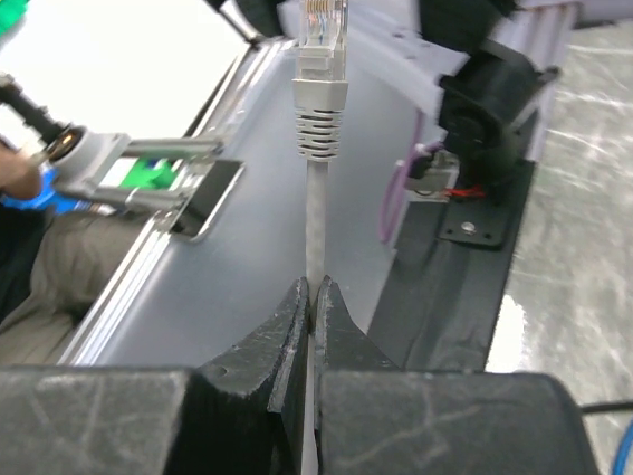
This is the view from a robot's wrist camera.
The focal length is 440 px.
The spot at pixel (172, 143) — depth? Depth: 810 mm.
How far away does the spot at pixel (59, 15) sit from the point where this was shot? It's about 1894 mm away.
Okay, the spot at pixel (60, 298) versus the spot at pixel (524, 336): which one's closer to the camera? Should be the spot at pixel (524, 336).
